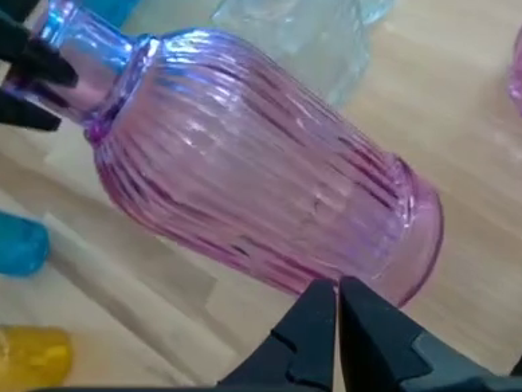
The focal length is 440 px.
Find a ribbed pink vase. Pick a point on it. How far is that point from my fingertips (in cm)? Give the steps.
Where the fingertips would meet: at (334, 293), depth ≈ 10.9 cm
Ribbed pink vase: at (238, 167), depth ≈ 11.0 cm
Ahead = object depth - fingertip depth = 11.0 - 10.9 = 0.1 cm
Right of the fingertips ≈ -2.4 cm
Down from the fingertips ≈ -3.2 cm
Total distance = √(ahead² + right² + down²) = √(0.1² + (-2.4)² + (-3.2)²) = 4.0 cm
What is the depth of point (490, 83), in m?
0.230
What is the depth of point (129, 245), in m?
0.443
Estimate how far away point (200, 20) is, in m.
0.298
